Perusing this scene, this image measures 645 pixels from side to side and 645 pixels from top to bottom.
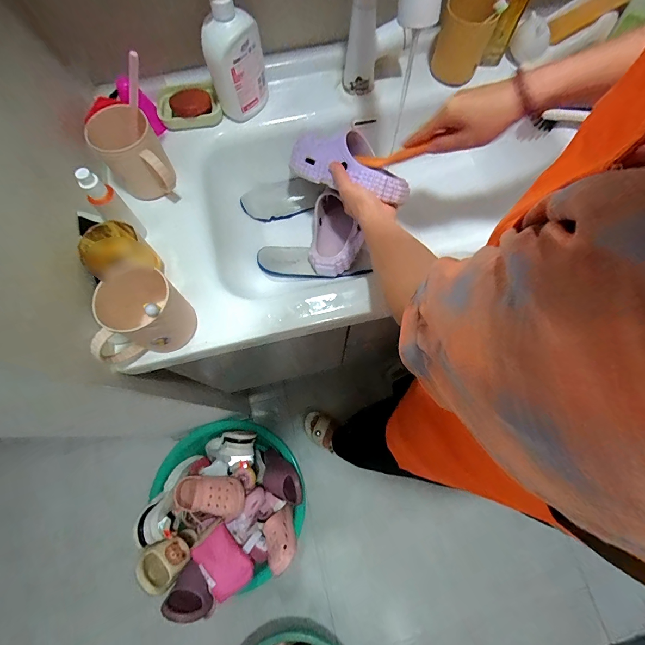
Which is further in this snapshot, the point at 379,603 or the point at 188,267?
the point at 379,603

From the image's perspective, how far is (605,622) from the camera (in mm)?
1153

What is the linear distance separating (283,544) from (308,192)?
35.91 inches

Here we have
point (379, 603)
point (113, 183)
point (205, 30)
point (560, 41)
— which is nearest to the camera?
point (205, 30)

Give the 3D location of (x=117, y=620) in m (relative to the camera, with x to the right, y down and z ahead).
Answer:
(-0.759, 1.105, 1.245)

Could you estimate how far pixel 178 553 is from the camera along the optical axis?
92.3 centimetres

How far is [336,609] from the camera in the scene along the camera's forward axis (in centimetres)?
114.5

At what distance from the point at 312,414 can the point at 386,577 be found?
0.648 m

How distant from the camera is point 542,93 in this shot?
0.357 m

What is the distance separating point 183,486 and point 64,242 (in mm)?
715

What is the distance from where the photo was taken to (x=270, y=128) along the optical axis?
581 mm

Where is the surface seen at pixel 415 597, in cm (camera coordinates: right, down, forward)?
(33.5, 99.1, 120.9)

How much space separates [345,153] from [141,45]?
349 millimetres

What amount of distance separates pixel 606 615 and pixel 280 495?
47.62 inches

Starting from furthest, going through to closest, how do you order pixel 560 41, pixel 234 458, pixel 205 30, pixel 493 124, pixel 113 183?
1. pixel 234 458
2. pixel 560 41
3. pixel 113 183
4. pixel 205 30
5. pixel 493 124

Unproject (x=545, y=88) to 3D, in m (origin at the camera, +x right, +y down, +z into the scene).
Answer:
(0.235, -0.246, 0.354)

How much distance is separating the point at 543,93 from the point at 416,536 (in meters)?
1.404

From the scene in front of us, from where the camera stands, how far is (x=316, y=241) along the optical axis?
24.39 inches

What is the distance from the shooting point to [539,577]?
1.245 m

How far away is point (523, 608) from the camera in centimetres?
120.9

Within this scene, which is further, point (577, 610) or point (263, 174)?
point (577, 610)

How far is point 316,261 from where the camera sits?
594 mm

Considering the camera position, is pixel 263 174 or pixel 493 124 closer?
pixel 493 124
